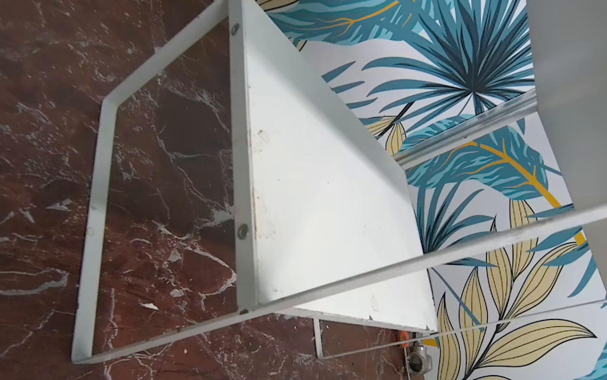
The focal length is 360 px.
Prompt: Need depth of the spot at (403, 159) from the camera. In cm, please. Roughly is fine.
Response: 94cm.

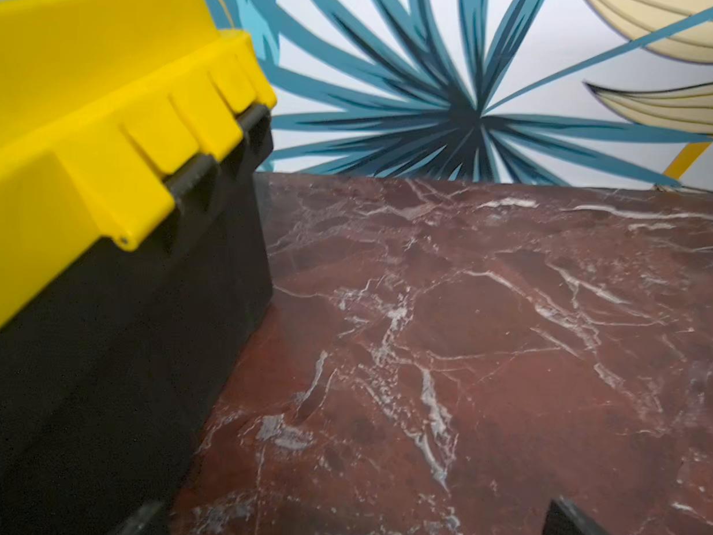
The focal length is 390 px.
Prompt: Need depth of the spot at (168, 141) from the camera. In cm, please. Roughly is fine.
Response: 13cm.

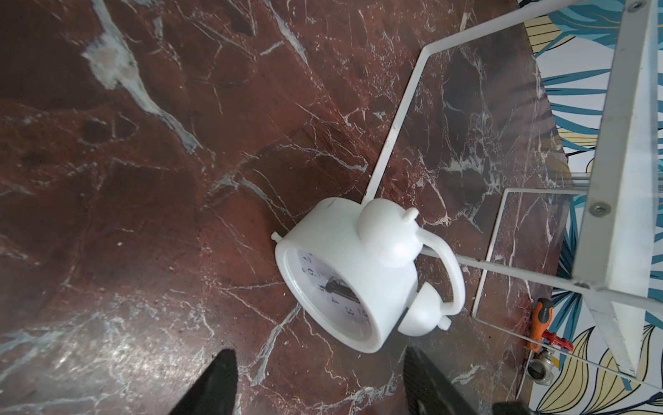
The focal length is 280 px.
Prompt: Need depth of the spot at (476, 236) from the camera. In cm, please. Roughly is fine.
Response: 42cm.

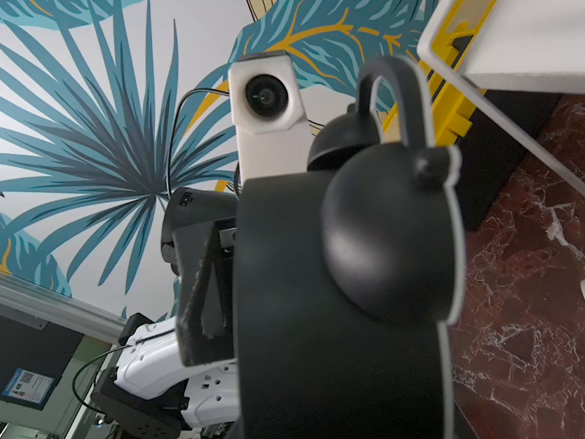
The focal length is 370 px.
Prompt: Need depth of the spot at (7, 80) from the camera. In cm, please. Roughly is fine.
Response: 60cm.

